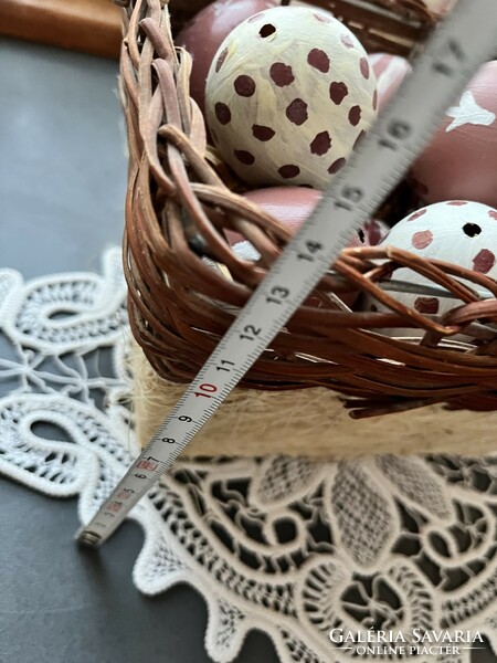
Does the decorated easter egg @ (x=289, y=97) surpass 2 cm in width? Answer yes or no.
yes
What depth does the camera see the pink egg @ (x=292, y=218) at? Measure in centimeters.
approx. 27.7 cm
